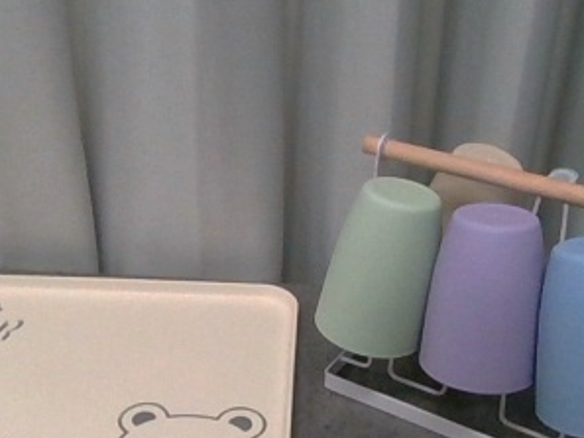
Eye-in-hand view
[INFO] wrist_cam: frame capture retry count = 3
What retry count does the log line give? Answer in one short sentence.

The retry count is 3.

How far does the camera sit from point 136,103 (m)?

0.677

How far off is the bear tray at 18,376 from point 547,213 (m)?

0.409

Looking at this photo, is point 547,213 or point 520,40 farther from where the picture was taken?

point 520,40

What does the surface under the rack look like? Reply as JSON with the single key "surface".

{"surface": "dark grey"}

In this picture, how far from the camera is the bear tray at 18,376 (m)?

0.597

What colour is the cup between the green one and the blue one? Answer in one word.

Purple

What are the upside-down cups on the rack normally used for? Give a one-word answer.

Drinking

